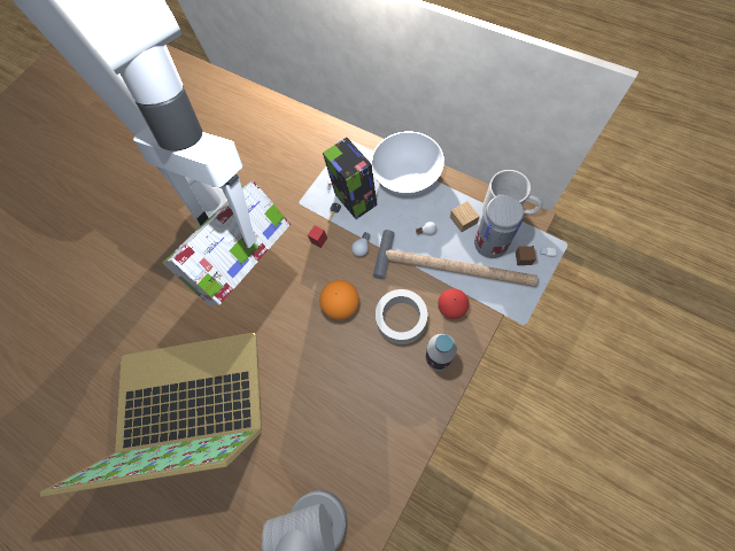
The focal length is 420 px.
Depth of the box at pixel [350, 177] from the viewer? Measure in m. Number only. Answer: 0.844
Estimate how far from the lens the bottle at pixel [440, 351] is. Measure in m. Number only. Answer: 0.735
The hammer at pixel [443, 264] is how far from the camera? Measure in m. Number only. Answer: 0.911
Depth to the point at [425, 528], please. Measure in m. Number only. Answer: 1.409
depth from camera for the point at [495, 56]
Measure in m. Number only. Answer: 1.075
I'm checking: the point at [695, 144] further than 0.9 m from the camera? Answer: Yep
Am I right that the point at [145, 448] is closer to the camera than the point at [250, 138], or not? Answer: Yep
